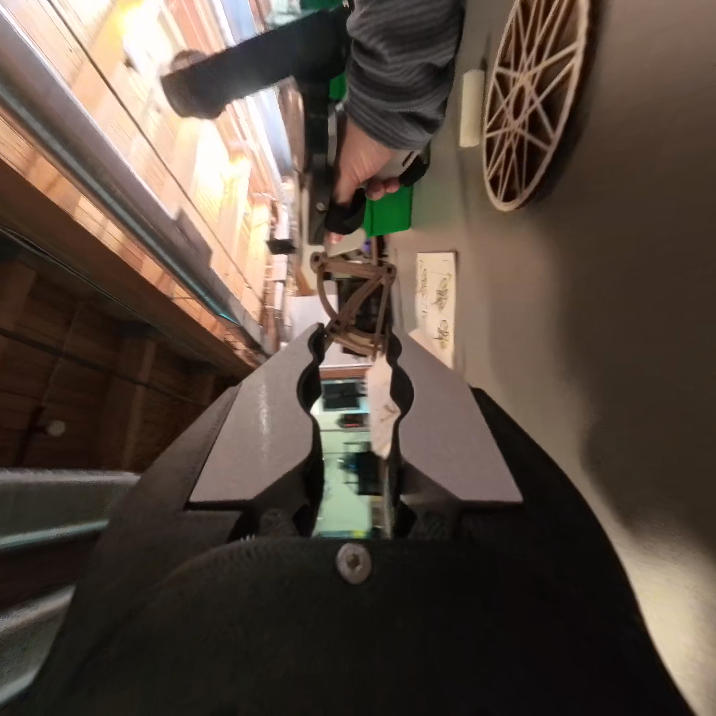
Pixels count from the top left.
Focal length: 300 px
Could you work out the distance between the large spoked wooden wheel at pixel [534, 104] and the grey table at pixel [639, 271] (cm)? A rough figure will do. 7
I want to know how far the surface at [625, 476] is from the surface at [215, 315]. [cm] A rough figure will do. 439
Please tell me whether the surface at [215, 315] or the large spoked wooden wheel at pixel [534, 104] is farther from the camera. surface at [215, 315]
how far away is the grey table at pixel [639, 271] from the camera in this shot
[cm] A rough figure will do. 6
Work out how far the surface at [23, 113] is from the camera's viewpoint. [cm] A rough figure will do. 177
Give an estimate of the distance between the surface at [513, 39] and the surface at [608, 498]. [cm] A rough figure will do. 15
